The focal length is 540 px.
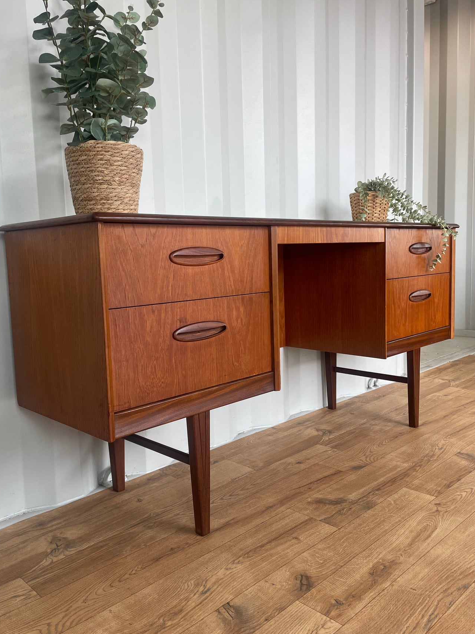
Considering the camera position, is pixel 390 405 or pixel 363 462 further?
pixel 390 405

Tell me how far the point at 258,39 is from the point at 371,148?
0.74 m

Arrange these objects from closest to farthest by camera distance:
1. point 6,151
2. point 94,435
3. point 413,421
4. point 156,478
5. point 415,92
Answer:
point 94,435 → point 6,151 → point 156,478 → point 413,421 → point 415,92

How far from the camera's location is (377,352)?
172cm

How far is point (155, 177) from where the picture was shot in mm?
1597

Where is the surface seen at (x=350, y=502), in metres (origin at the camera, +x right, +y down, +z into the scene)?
(0.29, 0.48, 1.40)

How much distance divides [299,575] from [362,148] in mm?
1785

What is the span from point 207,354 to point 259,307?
7.5 inches

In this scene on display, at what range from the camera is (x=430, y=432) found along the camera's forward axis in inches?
75.4

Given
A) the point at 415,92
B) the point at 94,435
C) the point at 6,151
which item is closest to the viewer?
the point at 94,435

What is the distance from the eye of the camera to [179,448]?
1735 mm

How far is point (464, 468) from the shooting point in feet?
5.21

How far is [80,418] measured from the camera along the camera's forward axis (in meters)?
1.11

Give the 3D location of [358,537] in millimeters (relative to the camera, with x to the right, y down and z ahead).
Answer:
(271, 496, 1233)

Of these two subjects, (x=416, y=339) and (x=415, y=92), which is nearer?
(x=416, y=339)

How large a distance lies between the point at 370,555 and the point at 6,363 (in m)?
0.95

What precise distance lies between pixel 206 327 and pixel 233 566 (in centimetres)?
50

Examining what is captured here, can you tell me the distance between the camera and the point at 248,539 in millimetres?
1236

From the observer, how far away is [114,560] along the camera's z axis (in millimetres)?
1168

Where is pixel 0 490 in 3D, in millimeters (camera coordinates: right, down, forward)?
(-584, 426, 1327)

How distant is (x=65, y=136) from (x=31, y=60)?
187 millimetres

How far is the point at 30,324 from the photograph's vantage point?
123 cm

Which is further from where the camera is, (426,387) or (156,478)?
(426,387)
